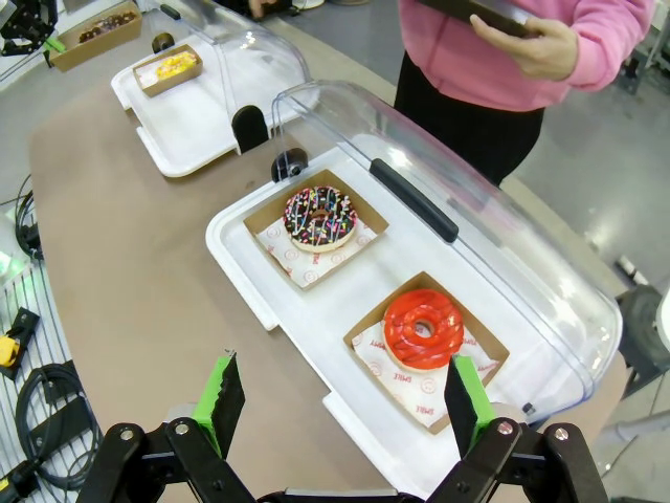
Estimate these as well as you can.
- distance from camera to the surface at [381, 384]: 39.2 cm
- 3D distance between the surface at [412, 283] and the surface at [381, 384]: 12.1 cm
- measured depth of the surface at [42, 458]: 45.1 cm
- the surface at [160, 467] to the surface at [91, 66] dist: 312.9 cm
